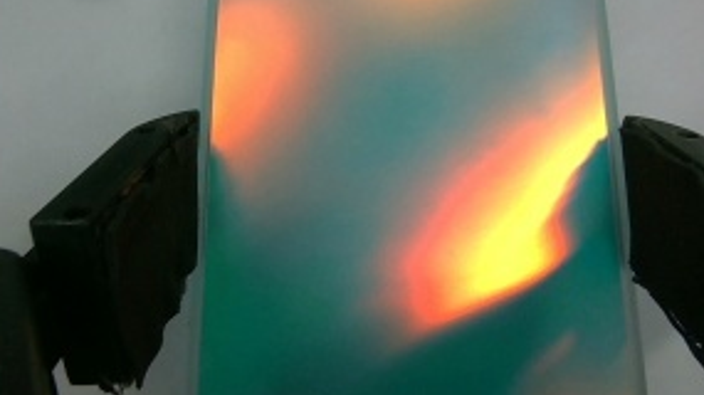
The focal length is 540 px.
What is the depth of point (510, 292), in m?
0.079
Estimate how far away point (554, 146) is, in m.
0.083
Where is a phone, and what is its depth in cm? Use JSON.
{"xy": [416, 139], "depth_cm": 8.4}
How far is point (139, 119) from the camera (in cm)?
12.3
